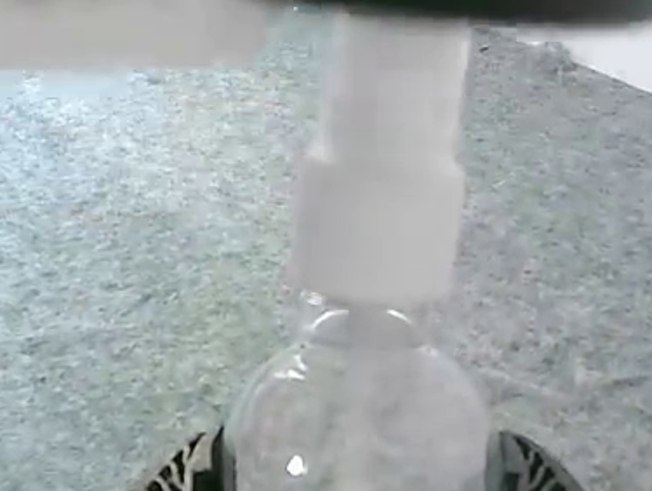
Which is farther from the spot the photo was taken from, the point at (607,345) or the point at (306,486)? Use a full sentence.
For the point at (607,345) versus the point at (306,486), the deeper object is the point at (607,345).
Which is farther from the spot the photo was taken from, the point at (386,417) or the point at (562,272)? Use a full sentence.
For the point at (386,417) versus the point at (562,272), the deeper object is the point at (562,272).
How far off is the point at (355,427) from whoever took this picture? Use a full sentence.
The distance from the camera to the point at (355,427) is 109 mm.
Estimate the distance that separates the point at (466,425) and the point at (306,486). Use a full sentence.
As the crow flies, the point at (466,425) to the point at (306,486) is 25 mm.
